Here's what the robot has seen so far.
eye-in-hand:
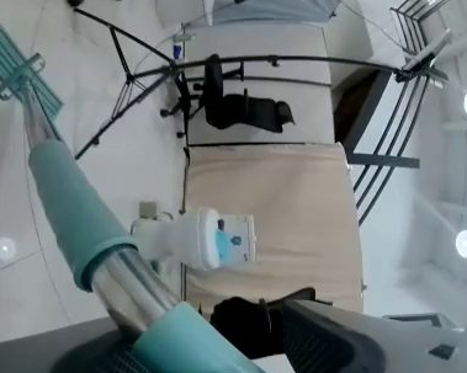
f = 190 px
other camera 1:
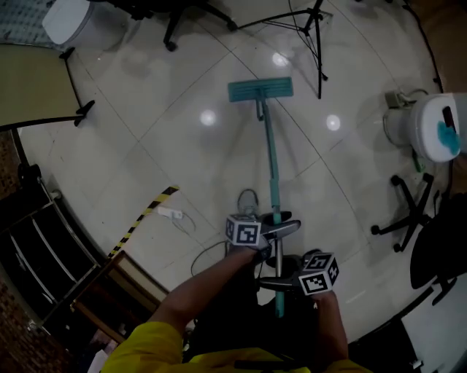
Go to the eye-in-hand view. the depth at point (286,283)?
5.4 ft
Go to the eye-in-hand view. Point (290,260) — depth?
5.6 ft
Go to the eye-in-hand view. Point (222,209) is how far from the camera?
6.2 ft
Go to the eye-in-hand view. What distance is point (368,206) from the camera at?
7.9 ft
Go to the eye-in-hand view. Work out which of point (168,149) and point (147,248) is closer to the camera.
Point (147,248)
